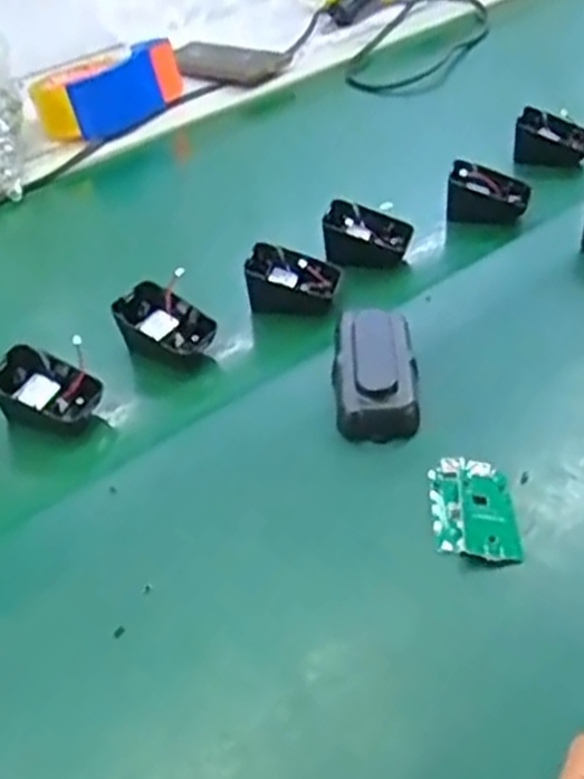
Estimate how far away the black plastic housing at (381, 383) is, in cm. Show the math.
Opposite edges: (371, 308), (378, 442)
Real size ≈ 8.5 cm
Size in pixels = √((378 - 371)² + (442 - 308)²) = 134 px
Focal length ≈ 880 px
Distance from the camera = focal length · real size / size in pixels = 880 · 8.5 / 134 = 55.8 cm
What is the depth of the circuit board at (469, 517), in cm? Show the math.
Opposite edges: (477, 460), (477, 559)
Real size ≈ 5.5 cm
Size in pixels = 559 - 460 = 99 px
Distance from the camera = focal length · real size / size in pixels = 880 · 5.5 / 99 = 48.9 cm
